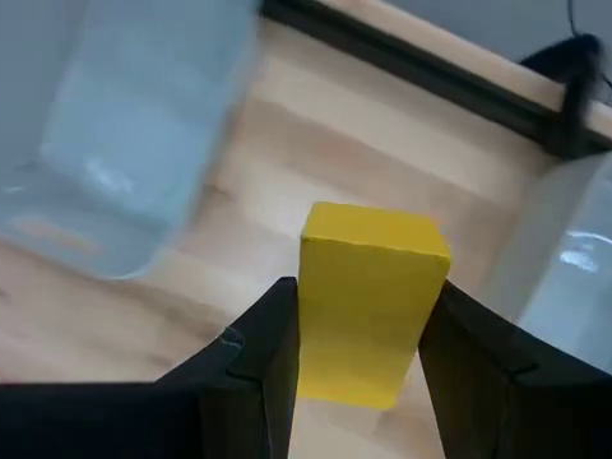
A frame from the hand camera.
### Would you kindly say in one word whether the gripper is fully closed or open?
Open

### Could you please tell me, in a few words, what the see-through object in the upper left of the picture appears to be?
A clear plastic container

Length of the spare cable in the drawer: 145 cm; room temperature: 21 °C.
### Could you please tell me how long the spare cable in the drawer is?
145 cm

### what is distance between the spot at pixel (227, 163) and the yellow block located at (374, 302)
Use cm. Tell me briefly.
About 24.4 centimetres.

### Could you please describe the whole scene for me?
A black gripper is at the bottom of the view, with a yellow block between its fingers. Behind it is a blurry, light wood-look surface with translucent containers to the left and right. A dark bar runs across the upper right.

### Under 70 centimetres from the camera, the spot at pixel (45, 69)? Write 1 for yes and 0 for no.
1

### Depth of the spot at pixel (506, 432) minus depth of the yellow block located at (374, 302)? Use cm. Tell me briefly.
Around -2.8 centimetres, I think.

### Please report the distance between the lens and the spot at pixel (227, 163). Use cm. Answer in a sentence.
The camera is 31.4 centimetres from the spot at pixel (227, 163).

